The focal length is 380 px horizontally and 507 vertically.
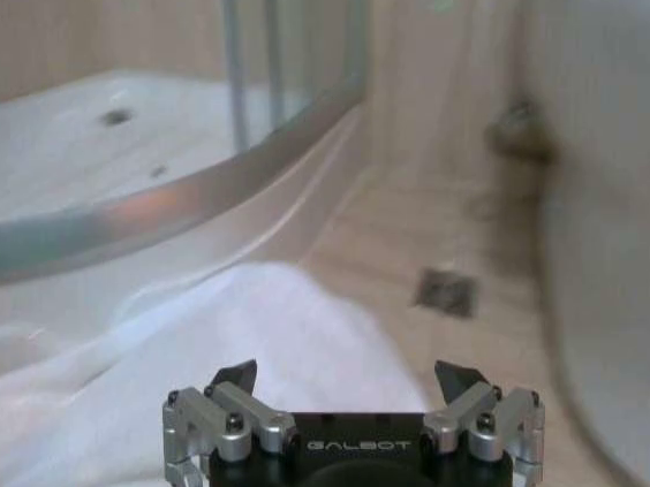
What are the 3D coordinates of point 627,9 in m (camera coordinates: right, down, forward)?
(0.245, -0.142, 0.303)

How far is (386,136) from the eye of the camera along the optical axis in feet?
3.27

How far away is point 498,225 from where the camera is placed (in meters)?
0.82

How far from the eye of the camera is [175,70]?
118.4cm

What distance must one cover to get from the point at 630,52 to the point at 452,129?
2.065 feet

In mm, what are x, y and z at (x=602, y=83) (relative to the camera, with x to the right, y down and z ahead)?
(260, -113, 349)

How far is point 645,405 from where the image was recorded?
0.37 metres

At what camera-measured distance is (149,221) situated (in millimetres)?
530

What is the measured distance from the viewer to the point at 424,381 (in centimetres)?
53.7

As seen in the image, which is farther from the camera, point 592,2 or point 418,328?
point 418,328

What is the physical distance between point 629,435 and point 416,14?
73.4 cm

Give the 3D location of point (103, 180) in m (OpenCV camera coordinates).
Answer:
(-0.459, -0.099, 0.786)

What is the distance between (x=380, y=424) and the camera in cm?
14.4

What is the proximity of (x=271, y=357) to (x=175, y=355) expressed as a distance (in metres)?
0.13

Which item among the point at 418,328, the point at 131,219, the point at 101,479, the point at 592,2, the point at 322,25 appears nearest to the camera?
the point at 592,2

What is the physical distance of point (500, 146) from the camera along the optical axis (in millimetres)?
895

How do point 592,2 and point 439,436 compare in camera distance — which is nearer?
point 439,436

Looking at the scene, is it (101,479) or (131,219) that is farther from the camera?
(131,219)

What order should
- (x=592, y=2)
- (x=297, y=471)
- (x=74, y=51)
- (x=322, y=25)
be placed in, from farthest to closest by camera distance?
(x=74, y=51)
(x=322, y=25)
(x=592, y=2)
(x=297, y=471)

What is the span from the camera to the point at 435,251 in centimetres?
75.9

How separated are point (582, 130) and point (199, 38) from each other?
1024 millimetres

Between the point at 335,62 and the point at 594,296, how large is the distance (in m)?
0.64

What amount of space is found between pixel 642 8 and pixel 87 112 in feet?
4.05
